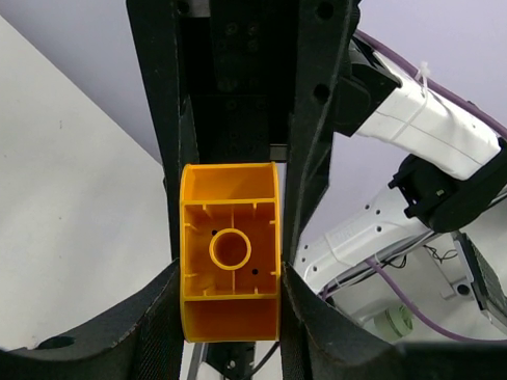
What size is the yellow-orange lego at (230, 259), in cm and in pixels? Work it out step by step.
Physical size ≈ 5.8 cm
Edges: (229, 164), (231, 341)
Apparent size = sqrt((231 - 229)^2 + (341 - 164)^2) = 177 px
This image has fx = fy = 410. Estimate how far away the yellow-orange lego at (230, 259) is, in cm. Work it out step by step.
Distance = focal length * physical size / apparent size = 410 * 5.8 / 177 = 13.4 cm
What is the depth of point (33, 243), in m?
0.464
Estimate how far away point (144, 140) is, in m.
0.791
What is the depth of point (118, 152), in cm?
69.7
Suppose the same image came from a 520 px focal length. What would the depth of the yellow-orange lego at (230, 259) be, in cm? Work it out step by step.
Distance = focal length * physical size / apparent size = 520 * 5.8 / 177 = 17.0 cm
